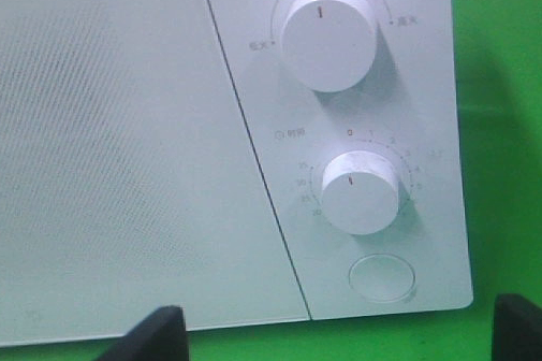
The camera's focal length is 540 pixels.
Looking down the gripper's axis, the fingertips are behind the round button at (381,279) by 15.2 cm.
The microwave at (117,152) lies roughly 17.1 cm from the fingertips.
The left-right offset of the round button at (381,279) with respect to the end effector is 3.0 cm to the right.
